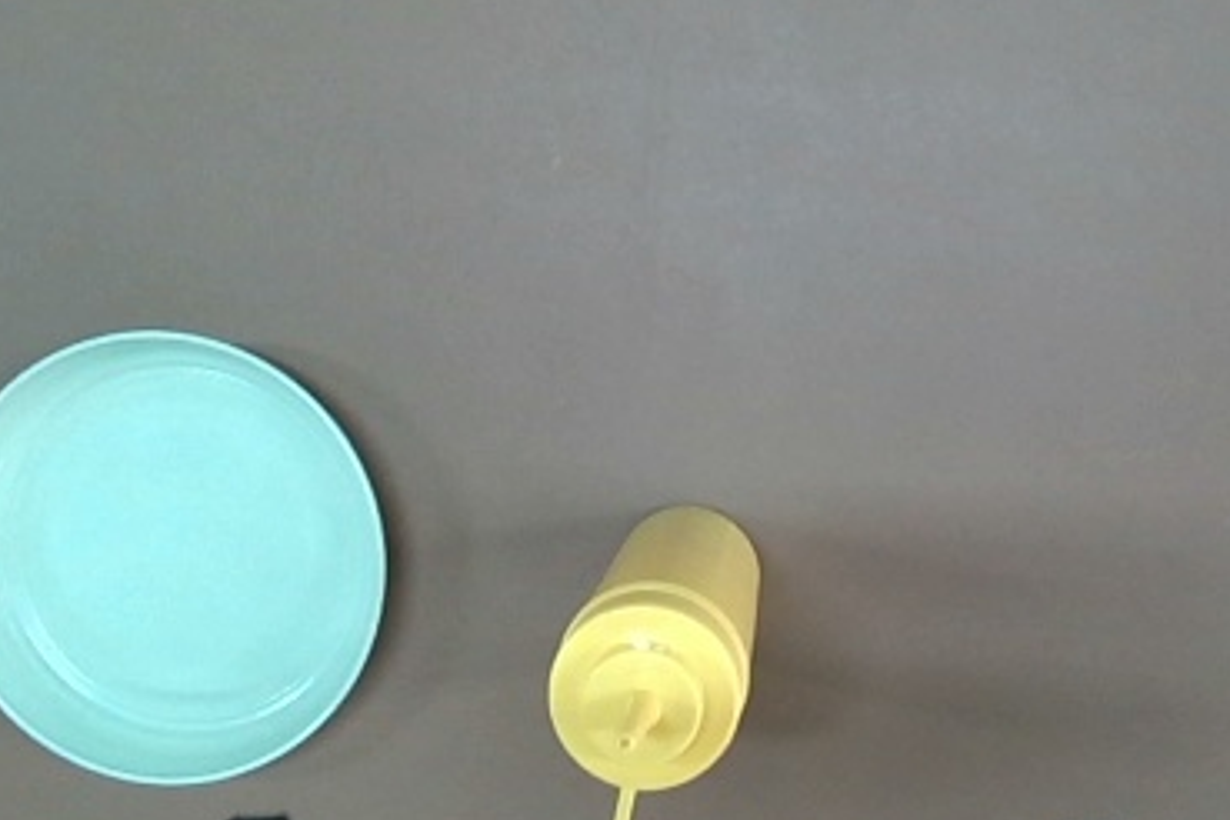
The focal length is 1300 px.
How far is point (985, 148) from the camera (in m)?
0.547
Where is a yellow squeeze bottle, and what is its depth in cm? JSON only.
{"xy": [648, 681], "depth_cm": 39.2}
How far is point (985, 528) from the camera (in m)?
0.558
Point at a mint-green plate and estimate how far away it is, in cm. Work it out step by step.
Pixel: (158, 541)
Opposite edges: (161, 335), (161, 781)
Size in pixels = 781 − 335 = 446 px
Actual size ≈ 19.8 cm
Distance from the camera = focal length × actual size / size in pixels = 1300 × 19.8 / 446 = 57.7 cm
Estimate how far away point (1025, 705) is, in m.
0.562
